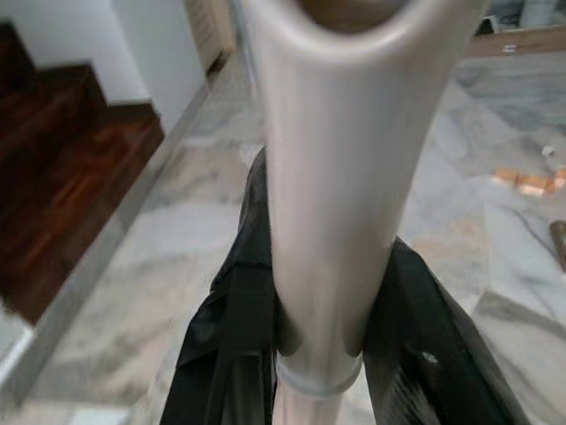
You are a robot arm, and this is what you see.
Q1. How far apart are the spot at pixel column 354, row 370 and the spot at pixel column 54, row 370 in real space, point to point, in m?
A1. It comes to 1.050 metres.

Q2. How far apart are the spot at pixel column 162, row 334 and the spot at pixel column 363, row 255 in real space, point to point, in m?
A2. It comes to 0.974 metres.

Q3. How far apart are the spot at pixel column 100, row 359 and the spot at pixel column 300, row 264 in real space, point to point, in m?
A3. It comes to 1.017 metres.

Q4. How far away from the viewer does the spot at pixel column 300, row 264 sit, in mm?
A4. Its depth is about 63 millimetres.

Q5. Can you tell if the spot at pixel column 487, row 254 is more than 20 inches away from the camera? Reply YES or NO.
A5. YES

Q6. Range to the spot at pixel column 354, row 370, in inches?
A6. Maybe 3.7 inches.

